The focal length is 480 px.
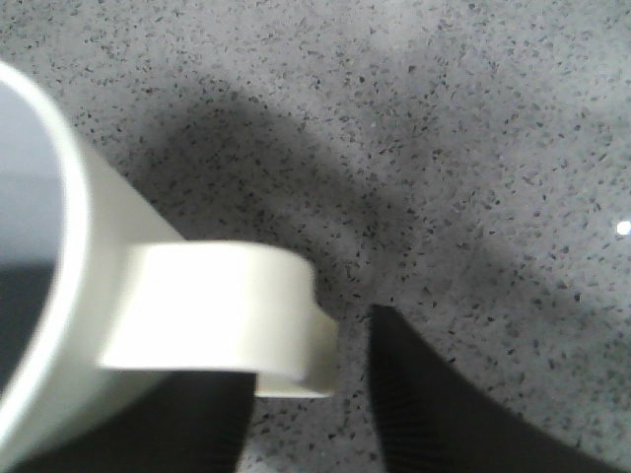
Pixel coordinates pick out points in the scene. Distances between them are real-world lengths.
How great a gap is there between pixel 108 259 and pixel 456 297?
109 millimetres

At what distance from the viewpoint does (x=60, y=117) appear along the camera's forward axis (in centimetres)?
8.3

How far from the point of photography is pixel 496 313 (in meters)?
0.149

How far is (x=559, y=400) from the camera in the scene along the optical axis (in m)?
0.138

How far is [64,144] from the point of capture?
0.081 m

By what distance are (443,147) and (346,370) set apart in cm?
8.4

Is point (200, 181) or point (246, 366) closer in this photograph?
point (246, 366)

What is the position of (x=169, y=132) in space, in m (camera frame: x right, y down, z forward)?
(-0.056, -0.036, 0.191)

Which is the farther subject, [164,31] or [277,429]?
[164,31]

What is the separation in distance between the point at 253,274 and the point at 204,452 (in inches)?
1.17

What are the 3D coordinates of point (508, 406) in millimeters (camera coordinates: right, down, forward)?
(56, 52, 139)

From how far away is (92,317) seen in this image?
0.240ft

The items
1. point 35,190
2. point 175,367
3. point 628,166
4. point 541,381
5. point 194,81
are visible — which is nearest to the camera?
point 175,367

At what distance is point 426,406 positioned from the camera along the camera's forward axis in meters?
0.069

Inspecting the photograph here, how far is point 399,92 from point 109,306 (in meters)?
0.141

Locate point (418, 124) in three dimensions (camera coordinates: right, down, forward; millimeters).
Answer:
(39, -37, 178)

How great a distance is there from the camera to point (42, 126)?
85mm

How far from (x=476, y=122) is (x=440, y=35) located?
4.3 centimetres

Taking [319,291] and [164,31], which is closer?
[319,291]

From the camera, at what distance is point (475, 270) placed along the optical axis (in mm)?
155

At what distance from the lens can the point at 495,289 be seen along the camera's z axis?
5.98 inches

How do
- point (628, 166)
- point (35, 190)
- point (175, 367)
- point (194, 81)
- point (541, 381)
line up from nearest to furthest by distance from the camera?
point (175, 367)
point (35, 190)
point (541, 381)
point (628, 166)
point (194, 81)

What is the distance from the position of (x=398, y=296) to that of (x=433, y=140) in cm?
5.9
